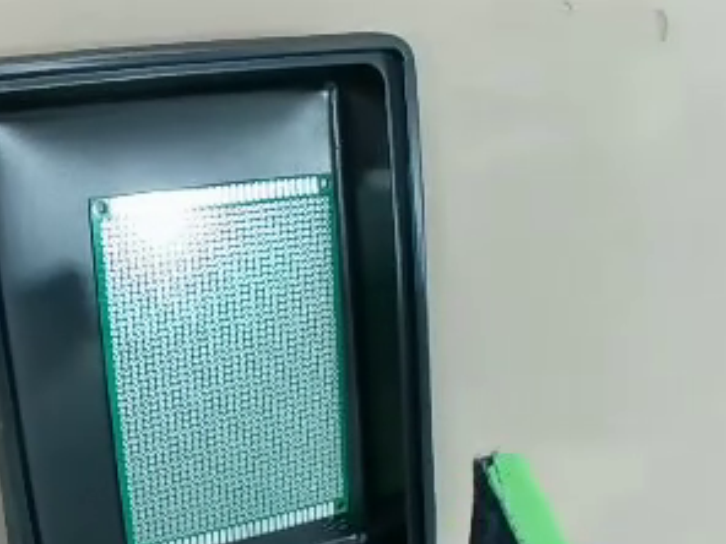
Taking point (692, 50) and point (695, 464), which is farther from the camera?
point (695, 464)

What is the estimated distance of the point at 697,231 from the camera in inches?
15.21

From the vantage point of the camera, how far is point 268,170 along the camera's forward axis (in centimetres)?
26.4

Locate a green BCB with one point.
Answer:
(224, 363)

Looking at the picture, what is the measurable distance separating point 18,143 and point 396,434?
5.78 inches

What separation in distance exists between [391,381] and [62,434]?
103mm

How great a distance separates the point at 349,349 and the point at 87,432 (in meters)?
0.089

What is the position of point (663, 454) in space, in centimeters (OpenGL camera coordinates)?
(14.3, -8.6, -40.0)

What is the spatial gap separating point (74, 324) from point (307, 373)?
0.257ft

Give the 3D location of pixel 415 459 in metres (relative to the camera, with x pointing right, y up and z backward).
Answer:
(0.018, -0.060, -0.282)

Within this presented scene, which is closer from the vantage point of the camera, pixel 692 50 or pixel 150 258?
pixel 150 258

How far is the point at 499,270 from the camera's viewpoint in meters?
0.328

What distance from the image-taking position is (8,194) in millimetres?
221

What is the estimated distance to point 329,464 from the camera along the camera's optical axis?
292mm

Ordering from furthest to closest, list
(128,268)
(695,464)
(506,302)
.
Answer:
(695,464) > (506,302) > (128,268)

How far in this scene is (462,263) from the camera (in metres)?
0.318

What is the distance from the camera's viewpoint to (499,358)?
334 mm

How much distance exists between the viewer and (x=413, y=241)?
0.266 m
